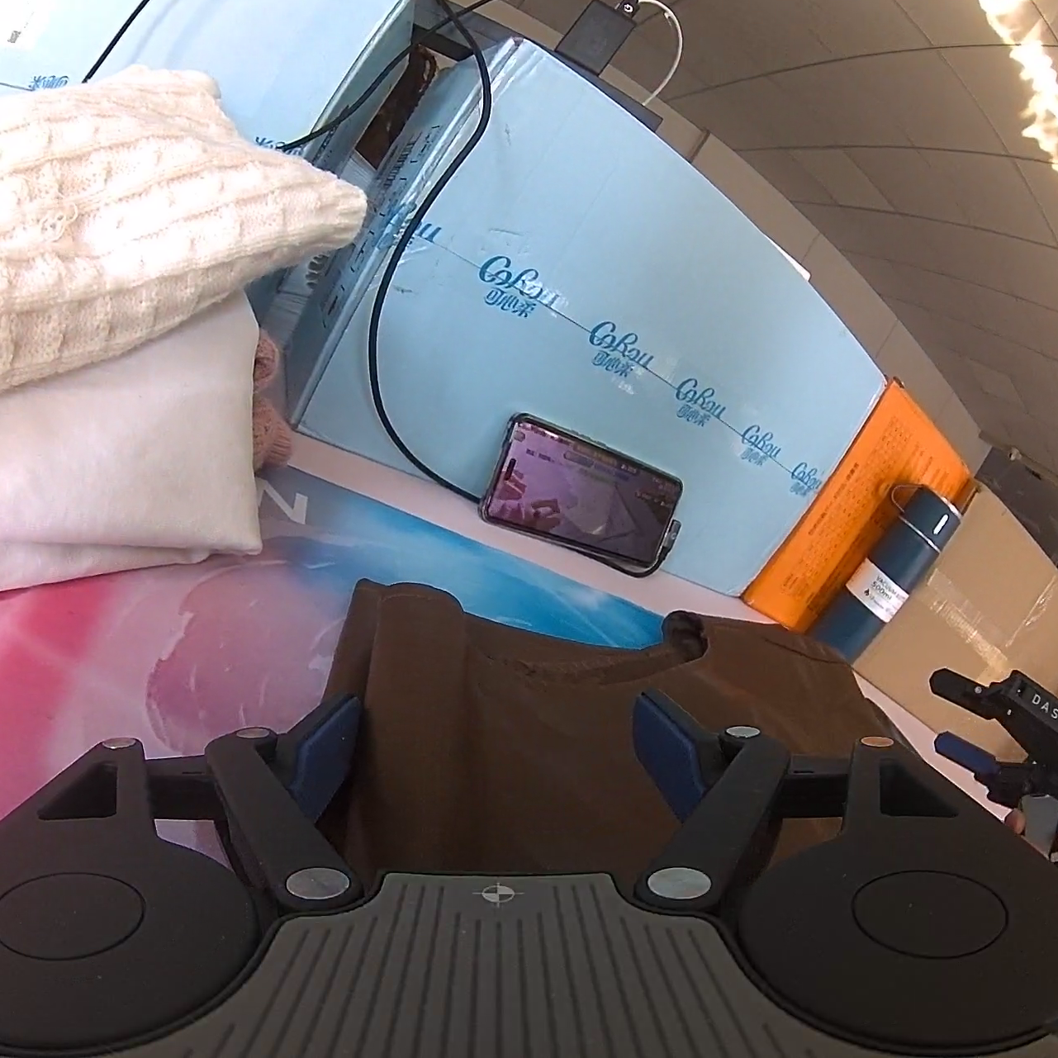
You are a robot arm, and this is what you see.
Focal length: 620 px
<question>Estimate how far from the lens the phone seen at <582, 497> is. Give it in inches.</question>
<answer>17.0 in</answer>
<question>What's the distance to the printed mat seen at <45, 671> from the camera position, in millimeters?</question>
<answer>128 mm</answer>
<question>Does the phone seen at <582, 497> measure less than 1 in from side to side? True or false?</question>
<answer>False</answer>
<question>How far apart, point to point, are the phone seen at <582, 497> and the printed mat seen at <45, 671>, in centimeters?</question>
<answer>35.8 cm</answer>
